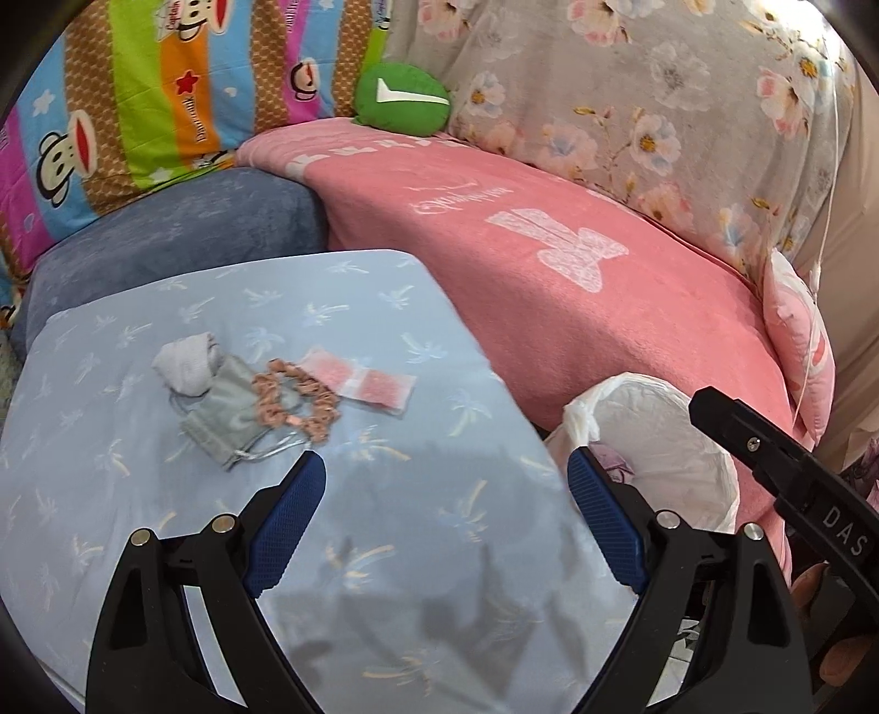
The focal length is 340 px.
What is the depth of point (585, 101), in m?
0.703
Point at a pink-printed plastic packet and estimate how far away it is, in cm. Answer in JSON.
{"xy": [363, 382], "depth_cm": 28.6}
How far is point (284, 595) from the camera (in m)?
0.162
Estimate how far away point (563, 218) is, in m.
0.614
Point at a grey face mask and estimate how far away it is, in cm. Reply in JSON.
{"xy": [226, 423], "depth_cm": 22.8}
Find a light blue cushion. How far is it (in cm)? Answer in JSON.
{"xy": [385, 495], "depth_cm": 23.4}
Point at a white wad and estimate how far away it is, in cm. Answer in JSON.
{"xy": [184, 366], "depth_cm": 22.5}
